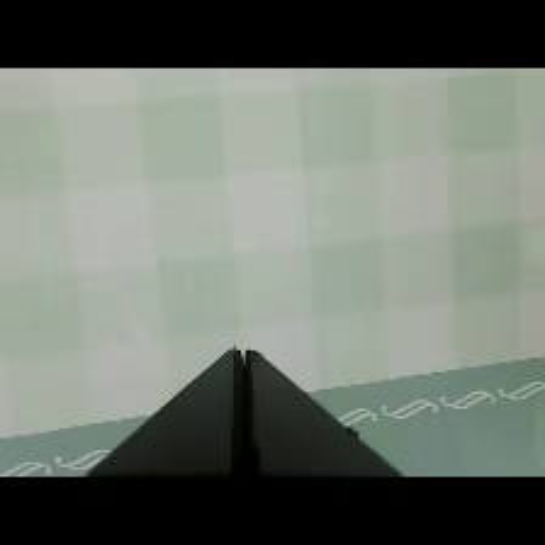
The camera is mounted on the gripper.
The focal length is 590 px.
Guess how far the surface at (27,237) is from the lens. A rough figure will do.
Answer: about 28 centimeters
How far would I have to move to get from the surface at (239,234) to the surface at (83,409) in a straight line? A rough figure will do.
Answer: about 12 centimeters
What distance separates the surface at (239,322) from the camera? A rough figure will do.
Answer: about 30 centimeters
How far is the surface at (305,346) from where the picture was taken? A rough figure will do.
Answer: about 31 centimeters
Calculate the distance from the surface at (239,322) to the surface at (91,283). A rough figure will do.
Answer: about 8 centimeters
